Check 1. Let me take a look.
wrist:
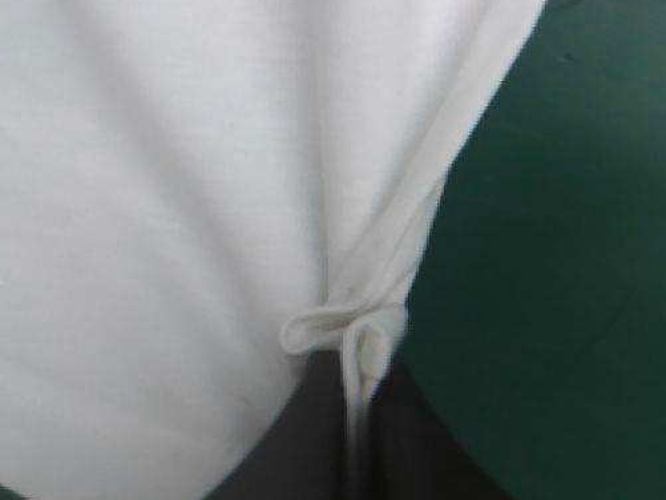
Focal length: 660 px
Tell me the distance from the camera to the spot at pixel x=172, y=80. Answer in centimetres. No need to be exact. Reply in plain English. 14 cm.
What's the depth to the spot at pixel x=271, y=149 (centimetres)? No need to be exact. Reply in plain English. The depth is 14 cm.
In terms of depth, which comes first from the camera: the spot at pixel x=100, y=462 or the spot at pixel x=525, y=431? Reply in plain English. The spot at pixel x=525, y=431, I think.
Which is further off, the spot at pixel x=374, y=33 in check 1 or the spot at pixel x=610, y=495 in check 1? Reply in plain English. Probably the spot at pixel x=610, y=495 in check 1.
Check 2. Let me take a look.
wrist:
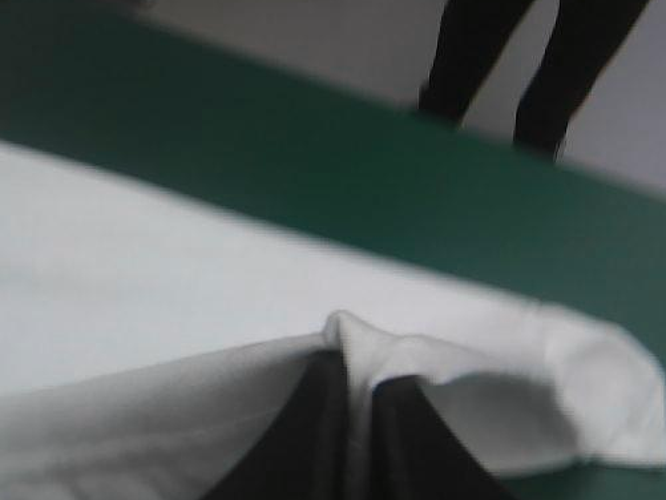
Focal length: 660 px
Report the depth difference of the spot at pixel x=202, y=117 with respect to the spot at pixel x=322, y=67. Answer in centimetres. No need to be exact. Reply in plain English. Approximately -150 cm.
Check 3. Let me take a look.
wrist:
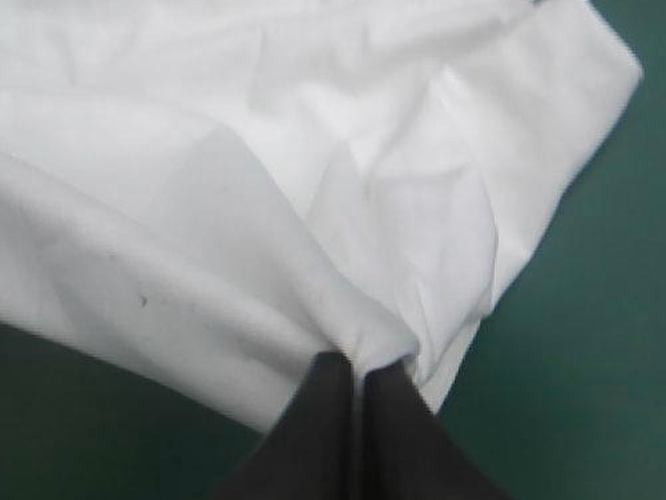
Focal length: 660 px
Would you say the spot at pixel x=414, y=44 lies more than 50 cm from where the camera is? no
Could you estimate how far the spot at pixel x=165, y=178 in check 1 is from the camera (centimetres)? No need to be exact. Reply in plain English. Somewhere near 15 cm.
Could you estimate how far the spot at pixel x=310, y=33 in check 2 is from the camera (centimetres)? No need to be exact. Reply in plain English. 220 cm from the camera.
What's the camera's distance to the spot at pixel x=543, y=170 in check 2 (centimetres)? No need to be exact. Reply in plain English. Somewhere near 55 cm.
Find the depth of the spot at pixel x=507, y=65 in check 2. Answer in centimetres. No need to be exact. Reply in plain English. Maybe 195 cm.
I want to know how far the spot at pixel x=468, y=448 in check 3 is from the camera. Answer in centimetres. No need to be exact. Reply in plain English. 26 cm or so.
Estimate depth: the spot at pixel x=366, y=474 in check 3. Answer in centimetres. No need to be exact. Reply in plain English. 10 cm.
